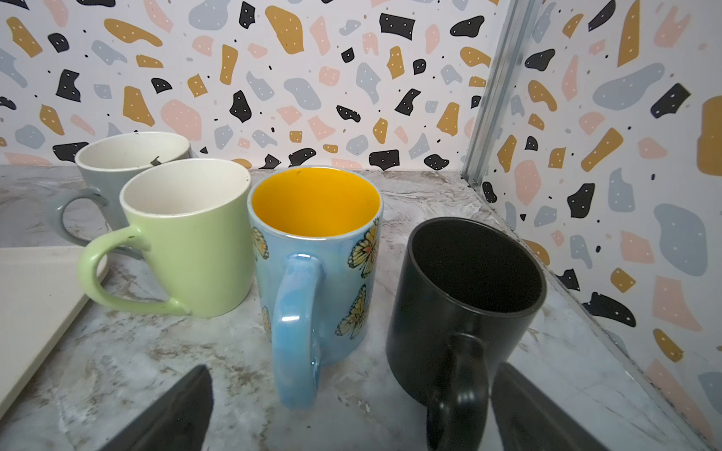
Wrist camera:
Pick the nearer of the point at (662, 48) and the point at (312, 183). Reply in plain English.
The point at (312, 183) is nearer.
What distance separates the point at (557, 423) from the camera (inches)? Reply in plain English.
Estimated at 2.8 inches.
Camera-to-point at (216, 383) range (inches)? Reply in plain English.
I'd estimate 7.8 inches.
What distance separates the point at (579, 257) from the camera (inches)? Reply in plain English.
Depth: 14.1 inches.
Of the point at (370, 107) and the point at (173, 138), which one is farther from the camera? Reply in plain English.
The point at (370, 107) is farther.
How far is the point at (216, 383) away from the point at (579, 257) (inches)? Reply in plain English.
approx 15.9 inches
